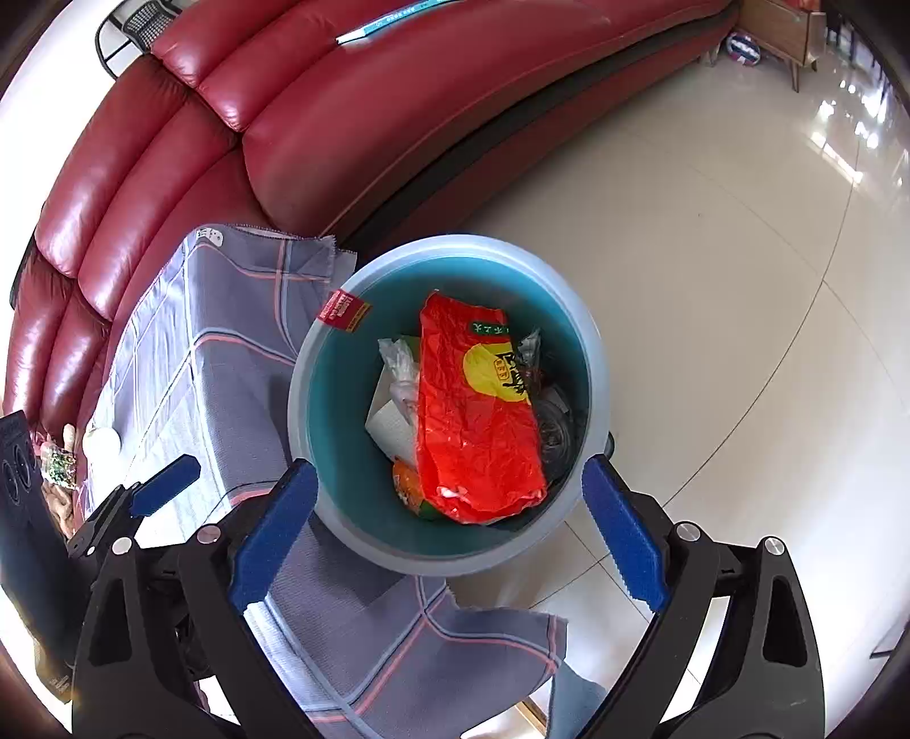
The red snack wrapper at pixel x=478, y=442 is approximately 0.07 m in width.
By my estimate, the teal bin is 0.30 m from the camera.
